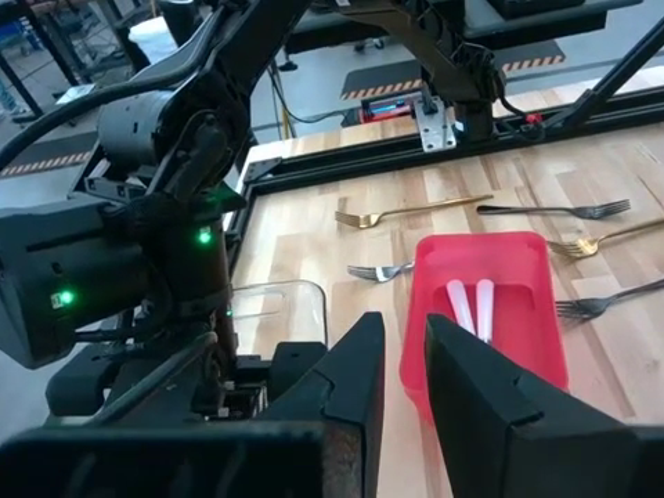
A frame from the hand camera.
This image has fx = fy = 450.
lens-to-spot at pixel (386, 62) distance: 345 cm
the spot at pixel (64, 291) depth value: 22 cm
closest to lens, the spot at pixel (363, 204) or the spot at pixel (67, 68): the spot at pixel (363, 204)
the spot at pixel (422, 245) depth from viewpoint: 46 cm
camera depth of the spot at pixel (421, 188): 65 cm
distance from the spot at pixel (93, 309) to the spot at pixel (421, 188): 50 cm
